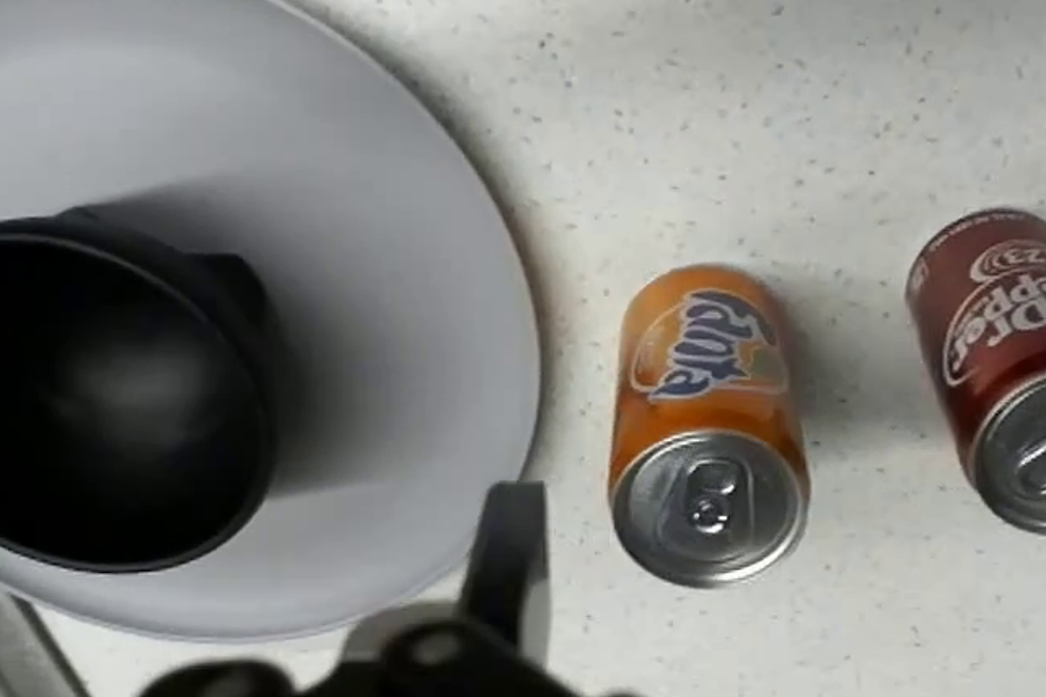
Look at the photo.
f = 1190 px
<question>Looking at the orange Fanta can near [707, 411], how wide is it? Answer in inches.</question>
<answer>2.0 in</answer>
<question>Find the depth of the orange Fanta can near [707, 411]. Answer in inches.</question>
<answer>12.6 in</answer>
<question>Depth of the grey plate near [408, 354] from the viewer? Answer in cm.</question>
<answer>41.7 cm</answer>
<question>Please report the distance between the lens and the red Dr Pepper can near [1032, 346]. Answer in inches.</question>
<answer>12.3 in</answer>
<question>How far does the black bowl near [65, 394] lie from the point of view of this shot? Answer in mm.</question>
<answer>397 mm</answer>
